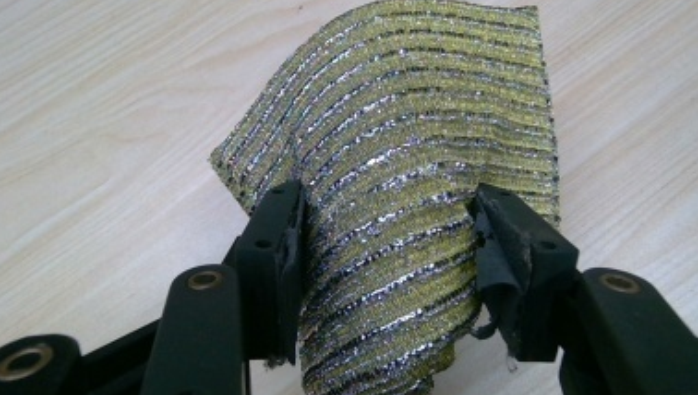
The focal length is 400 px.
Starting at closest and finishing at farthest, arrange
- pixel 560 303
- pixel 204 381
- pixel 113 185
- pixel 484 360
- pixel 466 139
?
pixel 204 381, pixel 560 303, pixel 466 139, pixel 484 360, pixel 113 185

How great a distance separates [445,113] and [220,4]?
6.69 inches

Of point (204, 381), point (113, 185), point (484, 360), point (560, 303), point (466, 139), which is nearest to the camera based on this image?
point (204, 381)

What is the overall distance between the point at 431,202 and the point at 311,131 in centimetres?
3.6

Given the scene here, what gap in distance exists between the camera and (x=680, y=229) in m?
0.158

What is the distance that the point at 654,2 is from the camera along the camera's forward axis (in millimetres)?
187

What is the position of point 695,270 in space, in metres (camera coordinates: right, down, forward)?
(0.134, 0.028, 0.153)

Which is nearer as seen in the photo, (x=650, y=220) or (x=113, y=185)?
(x=650, y=220)

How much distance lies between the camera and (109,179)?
19.1 cm

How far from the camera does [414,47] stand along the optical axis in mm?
99

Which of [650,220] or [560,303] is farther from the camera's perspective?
[650,220]

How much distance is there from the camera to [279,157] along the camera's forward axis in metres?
0.116

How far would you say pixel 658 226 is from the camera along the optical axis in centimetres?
15.9

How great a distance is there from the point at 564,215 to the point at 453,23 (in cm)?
9.9

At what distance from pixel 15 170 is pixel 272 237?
19.3cm

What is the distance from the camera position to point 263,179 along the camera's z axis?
0.121 meters

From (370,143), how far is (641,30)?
17.4 cm

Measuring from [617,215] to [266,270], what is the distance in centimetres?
15.3

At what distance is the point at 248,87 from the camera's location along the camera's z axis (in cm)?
19.7

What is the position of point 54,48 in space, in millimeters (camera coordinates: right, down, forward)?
(-160, -81, 217)

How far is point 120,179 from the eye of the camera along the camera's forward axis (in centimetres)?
19.0

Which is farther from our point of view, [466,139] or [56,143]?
[56,143]

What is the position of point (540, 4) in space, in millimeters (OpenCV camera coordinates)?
(94, -95, 194)
